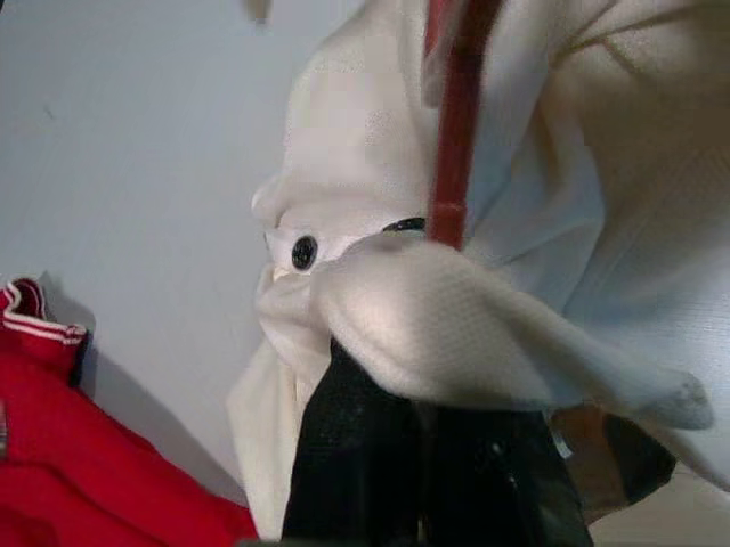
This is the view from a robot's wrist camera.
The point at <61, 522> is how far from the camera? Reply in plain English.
In this image, the depth of the point at <61, 522> is roughly 23.5 cm.
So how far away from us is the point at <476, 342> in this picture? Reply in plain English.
Looking through the camera, the point at <476, 342> is about 5.7 cm away.
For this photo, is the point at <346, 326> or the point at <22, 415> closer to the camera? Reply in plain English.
The point at <346, 326> and the point at <22, 415> differ in depth, and the closer of them is the point at <346, 326>.
